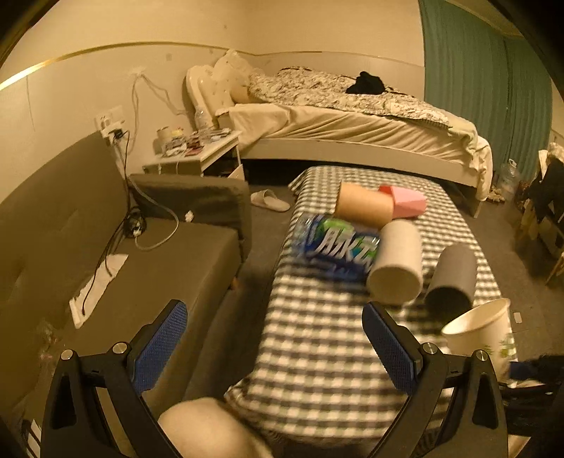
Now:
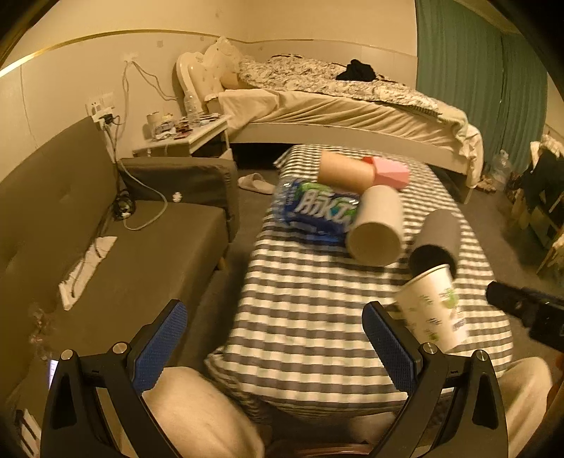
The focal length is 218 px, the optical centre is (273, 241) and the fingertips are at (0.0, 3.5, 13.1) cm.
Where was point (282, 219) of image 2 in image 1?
[301, 255]
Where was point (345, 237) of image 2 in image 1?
[366, 277]
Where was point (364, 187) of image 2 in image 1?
[383, 222]
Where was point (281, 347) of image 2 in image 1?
[302, 388]
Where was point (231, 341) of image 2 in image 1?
[253, 382]
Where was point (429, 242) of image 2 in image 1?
[447, 283]
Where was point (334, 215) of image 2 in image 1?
[355, 256]
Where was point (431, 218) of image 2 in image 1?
[448, 254]
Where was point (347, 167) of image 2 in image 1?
[367, 200]
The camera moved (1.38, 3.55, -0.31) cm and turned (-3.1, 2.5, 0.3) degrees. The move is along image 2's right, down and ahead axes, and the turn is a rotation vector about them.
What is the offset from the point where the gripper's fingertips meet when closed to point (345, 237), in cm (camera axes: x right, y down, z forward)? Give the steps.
In image 1: (366, 277)
Lens distortion: too large to triangulate
Estimated depth ≈ 26.6 cm
Right of the camera ≈ 9.1 cm
Down from the camera ≈ -0.5 cm
From the fingertips = (right, down, depth) − fingertips = (9.1, -0.5, 26.6) − (0.0, 3.5, 13.1) = (9.1, -4.0, 13.5) cm
If I closed now, would that point be between the fingertips? no
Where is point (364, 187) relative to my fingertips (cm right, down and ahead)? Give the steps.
In image 1: (383, 222)
Lens distortion: too large to triangulate
Estimated depth ≈ 30.0 cm
Right of the camera ≈ 13.6 cm
Down from the camera ≈ -8.1 cm
From the fingertips = (right, down, depth) − fingertips = (13.6, -8.1, 30.0) − (0.0, 3.5, 13.1) = (13.6, -11.6, 16.9) cm
If I closed now, would that point be between the fingertips? no
